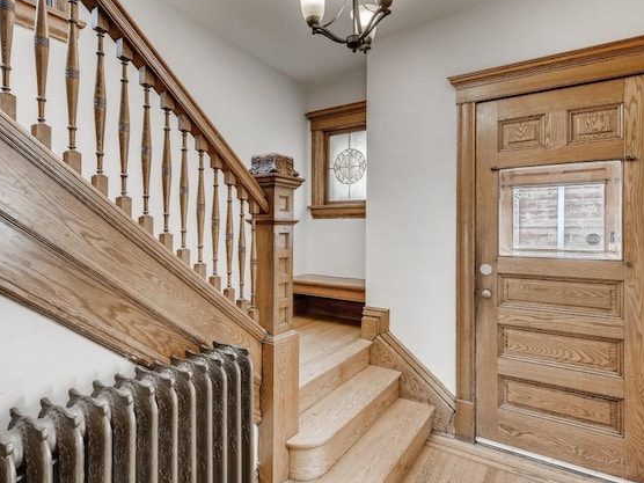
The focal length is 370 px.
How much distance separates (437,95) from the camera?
2488 mm

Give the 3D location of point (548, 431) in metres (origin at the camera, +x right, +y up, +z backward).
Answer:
(1.31, -1.10, -2.18)

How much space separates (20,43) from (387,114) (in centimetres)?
218

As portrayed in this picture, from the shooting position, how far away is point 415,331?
2621 millimetres

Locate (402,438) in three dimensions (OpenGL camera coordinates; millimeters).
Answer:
(456, -1115, -2125)

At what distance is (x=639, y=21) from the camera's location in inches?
75.6

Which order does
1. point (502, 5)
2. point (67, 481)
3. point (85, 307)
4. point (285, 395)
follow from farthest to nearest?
point (502, 5) > point (285, 395) > point (85, 307) > point (67, 481)

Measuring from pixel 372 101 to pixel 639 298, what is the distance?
2035 millimetres

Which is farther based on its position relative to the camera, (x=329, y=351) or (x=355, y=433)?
(x=329, y=351)

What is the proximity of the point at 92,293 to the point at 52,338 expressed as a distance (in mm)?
160

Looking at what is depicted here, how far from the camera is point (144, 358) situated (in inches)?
50.9

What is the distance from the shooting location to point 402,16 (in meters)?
2.44

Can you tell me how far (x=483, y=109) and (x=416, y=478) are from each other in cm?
221

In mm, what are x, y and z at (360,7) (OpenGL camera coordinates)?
(199, 1201, -1860)

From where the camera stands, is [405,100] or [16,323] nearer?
[16,323]

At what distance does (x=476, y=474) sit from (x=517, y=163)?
1794 millimetres

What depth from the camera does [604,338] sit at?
205 cm

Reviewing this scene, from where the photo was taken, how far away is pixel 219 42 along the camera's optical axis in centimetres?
277

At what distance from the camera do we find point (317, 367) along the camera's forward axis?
2.28 meters

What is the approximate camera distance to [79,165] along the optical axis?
1115mm

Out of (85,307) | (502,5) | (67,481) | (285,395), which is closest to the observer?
(67,481)

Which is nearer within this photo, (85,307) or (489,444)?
(85,307)

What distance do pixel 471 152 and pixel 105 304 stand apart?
217 centimetres
